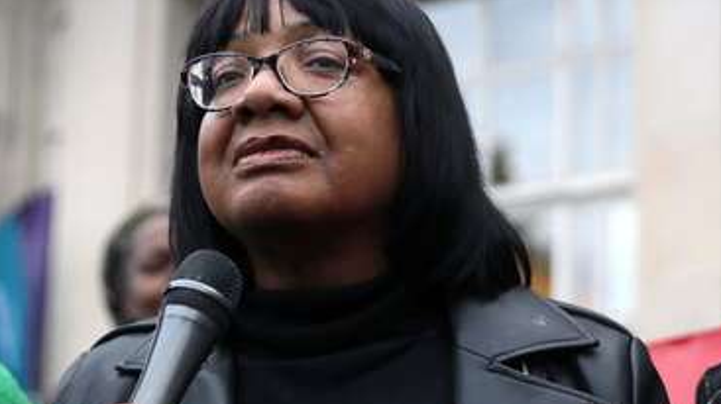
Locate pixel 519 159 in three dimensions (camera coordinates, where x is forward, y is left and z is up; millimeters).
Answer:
(9083, -674, 179)

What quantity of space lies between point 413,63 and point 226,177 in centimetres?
32

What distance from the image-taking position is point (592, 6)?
28.9ft

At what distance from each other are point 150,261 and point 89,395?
306 centimetres

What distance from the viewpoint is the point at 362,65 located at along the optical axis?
3013mm

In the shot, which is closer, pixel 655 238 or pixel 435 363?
pixel 435 363

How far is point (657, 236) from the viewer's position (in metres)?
7.77

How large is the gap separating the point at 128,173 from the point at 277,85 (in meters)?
6.61

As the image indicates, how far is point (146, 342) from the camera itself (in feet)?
9.59

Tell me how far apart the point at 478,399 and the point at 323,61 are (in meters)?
0.53

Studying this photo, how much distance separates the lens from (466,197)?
120 inches

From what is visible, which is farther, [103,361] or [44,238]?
[44,238]

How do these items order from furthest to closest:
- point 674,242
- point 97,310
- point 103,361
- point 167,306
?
point 97,310 > point 674,242 > point 103,361 > point 167,306

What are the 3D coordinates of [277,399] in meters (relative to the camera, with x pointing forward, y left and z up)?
(2.90, 0.11, -0.27)

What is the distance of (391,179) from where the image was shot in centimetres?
301

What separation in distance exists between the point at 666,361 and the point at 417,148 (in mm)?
1062

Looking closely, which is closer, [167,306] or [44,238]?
[167,306]

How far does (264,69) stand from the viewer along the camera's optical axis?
2.98m

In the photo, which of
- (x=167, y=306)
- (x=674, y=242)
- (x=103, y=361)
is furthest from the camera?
(x=674, y=242)

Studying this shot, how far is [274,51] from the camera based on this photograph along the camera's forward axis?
9.85ft

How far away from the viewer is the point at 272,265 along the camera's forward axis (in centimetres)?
300

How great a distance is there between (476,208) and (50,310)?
663cm

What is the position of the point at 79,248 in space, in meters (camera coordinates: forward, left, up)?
(9.51, 1.24, -0.20)
